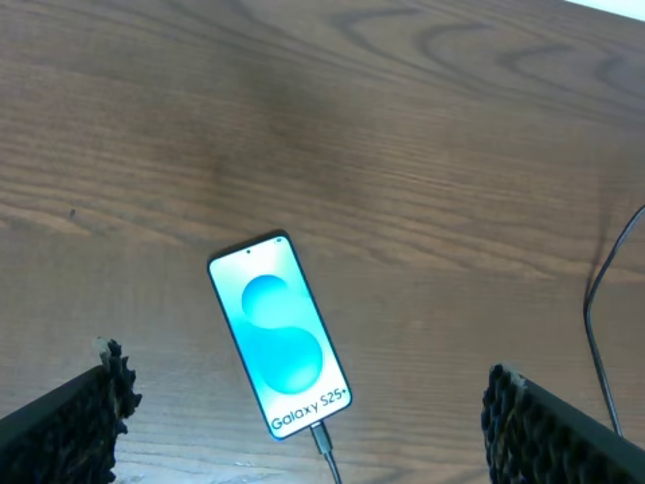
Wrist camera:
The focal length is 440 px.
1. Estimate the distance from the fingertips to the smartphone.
27.6 centimeters
